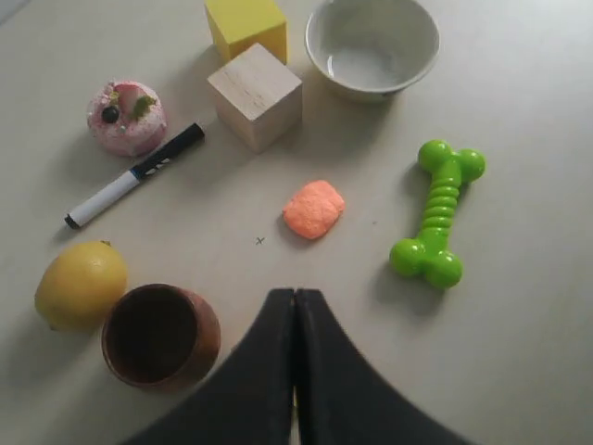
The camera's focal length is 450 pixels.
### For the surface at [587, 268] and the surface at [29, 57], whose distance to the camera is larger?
The surface at [29, 57] is the more distant one.

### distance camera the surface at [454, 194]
Its depth is about 39.8 cm.

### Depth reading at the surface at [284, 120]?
Its depth is about 43.3 cm.

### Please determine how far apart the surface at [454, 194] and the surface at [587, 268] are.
I get 13.0 cm.

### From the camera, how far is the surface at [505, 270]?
Estimated at 39.7 cm.

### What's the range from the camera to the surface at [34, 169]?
43.6 cm or so.

